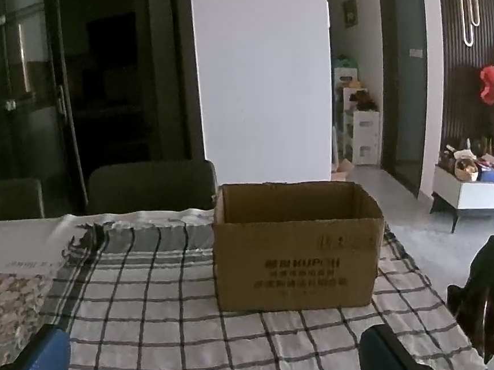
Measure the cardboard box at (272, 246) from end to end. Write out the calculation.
Real span ~ 22.7 cm
Opposite edges: (214, 248), (381, 243)
Span in the image = sqrt((381 - 214)**2 + (248 - 243)**2) = 167 px
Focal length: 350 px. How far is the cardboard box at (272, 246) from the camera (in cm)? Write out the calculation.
Distance = focal length * real span / span in the image = 350 * 22.7 / 167 = 47.6 cm
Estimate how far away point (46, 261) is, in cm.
70.3
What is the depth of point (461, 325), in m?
0.50
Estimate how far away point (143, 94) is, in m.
1.69
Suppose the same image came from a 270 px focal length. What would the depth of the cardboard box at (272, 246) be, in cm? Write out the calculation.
Distance = focal length * real span / span in the image = 270 * 22.7 / 167 = 36.7 cm
